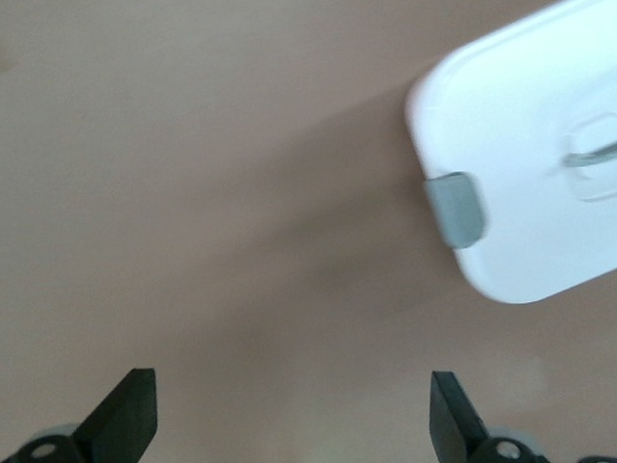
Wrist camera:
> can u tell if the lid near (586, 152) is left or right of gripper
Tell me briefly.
right
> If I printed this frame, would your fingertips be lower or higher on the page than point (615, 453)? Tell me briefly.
The fingertips are higher in the frame.
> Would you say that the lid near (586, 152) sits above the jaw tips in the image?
Yes.
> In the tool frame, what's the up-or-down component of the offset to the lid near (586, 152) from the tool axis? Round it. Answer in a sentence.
Move 0.09 metres up.
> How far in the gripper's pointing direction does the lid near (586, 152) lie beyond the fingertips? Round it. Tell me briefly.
0.23 metres from the fingertips.
